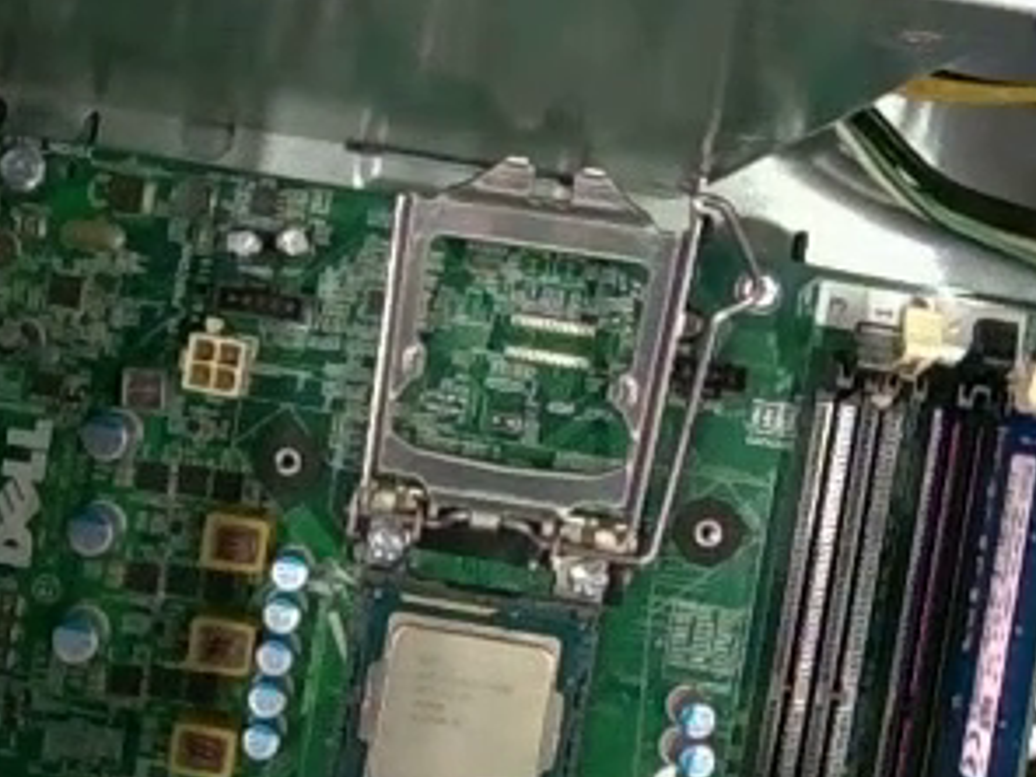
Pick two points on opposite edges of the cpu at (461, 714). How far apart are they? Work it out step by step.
Real size ≈ 3.4 cm
Endpoints: (366, 701), (557, 728)
Size in the image = sqrt((557 - 366)^2 + (728 - 701)^2) = 193 px
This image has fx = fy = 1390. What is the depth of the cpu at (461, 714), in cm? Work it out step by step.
Depth = focal length * real size / size in the image = 1390 * 3.4 / 193 = 24.5 cm
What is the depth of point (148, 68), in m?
0.20
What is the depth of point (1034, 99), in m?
0.21
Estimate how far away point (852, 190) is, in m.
0.25
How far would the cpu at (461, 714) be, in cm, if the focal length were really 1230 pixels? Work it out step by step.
Depth = focal length * real size / size in the image = 1230 * 3.4 / 193 = 21.7 cm
